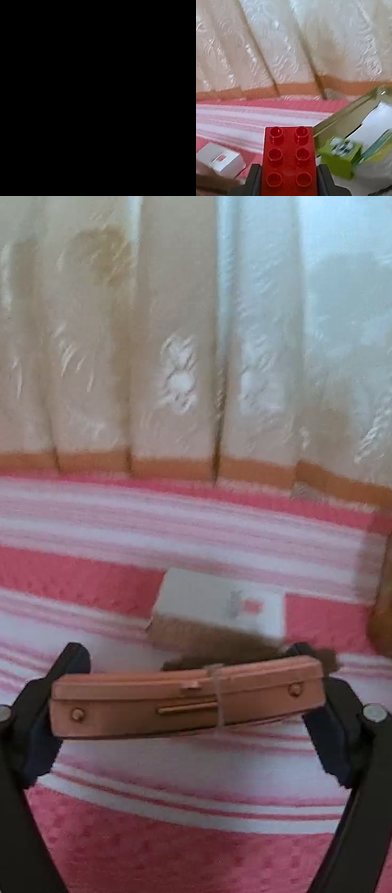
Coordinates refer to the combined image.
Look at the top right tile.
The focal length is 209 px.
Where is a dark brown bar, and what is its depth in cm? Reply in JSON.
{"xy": [209, 181], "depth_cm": 25.2}
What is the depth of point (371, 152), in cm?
20.6
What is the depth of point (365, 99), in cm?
28.2
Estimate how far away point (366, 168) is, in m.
0.192
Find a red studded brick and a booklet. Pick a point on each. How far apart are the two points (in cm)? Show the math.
Red studded brick: at (288, 147), depth ≈ 12.4 cm
Booklet: at (390, 151), depth ≈ 18.1 cm
Difference across the image ≈ 9.9 cm
Depth difference = 18.1 - 12.4 = 5.7 cm
Total distance = √(difference across the image² + depth difference²) = √(9.9² + 5.7²) = 11.4 cm
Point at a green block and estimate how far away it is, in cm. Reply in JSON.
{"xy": [339, 157], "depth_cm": 21.1}
